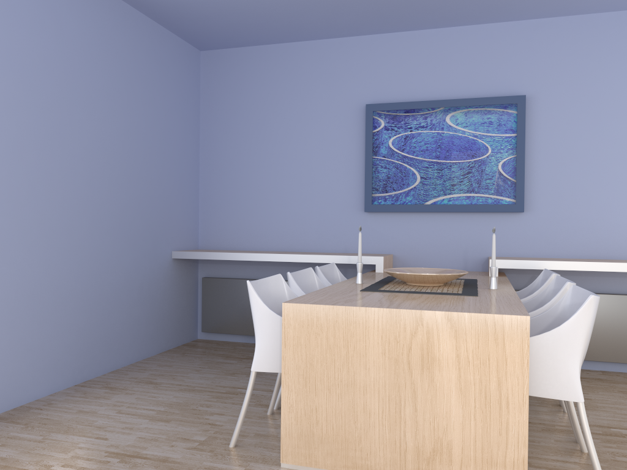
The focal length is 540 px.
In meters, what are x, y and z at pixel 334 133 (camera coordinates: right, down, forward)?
(0.18, -0.88, 4.70)

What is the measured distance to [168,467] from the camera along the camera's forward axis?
235 centimetres

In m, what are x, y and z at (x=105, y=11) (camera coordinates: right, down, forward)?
(-1.45, -1.56, 3.78)

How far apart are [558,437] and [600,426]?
13.5 inches

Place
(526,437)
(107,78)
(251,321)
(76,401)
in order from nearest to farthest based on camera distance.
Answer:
(526,437) → (76,401) → (107,78) → (251,321)

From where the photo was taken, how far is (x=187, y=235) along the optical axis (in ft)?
16.1

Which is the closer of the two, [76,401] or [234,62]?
[76,401]

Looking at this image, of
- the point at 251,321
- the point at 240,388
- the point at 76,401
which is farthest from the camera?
the point at 251,321

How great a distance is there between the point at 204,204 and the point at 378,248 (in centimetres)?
169

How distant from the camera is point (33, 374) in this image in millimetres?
3227

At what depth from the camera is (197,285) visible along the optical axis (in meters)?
5.08

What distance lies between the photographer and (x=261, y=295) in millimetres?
2843

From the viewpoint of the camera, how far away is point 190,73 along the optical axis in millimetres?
4909

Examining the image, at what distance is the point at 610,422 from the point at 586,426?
3.37 feet

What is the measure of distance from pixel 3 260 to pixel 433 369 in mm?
2384

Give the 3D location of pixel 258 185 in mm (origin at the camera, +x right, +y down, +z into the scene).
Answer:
(-501, -451, 4911)

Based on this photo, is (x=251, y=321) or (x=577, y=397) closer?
(x=577, y=397)

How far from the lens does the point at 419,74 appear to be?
449cm

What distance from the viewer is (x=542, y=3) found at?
3.93 metres

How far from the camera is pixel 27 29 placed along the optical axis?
3147 mm

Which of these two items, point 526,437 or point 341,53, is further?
point 341,53

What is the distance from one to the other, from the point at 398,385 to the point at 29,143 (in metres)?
2.50

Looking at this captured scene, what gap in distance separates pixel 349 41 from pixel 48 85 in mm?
2473
